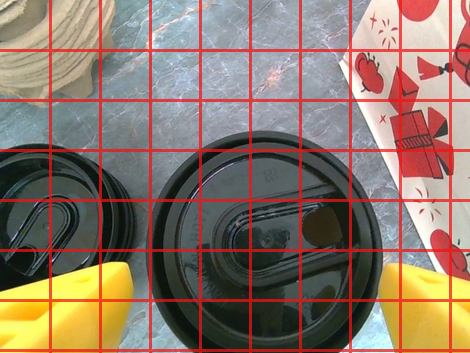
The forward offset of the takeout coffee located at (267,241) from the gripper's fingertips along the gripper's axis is 0.7 inches.
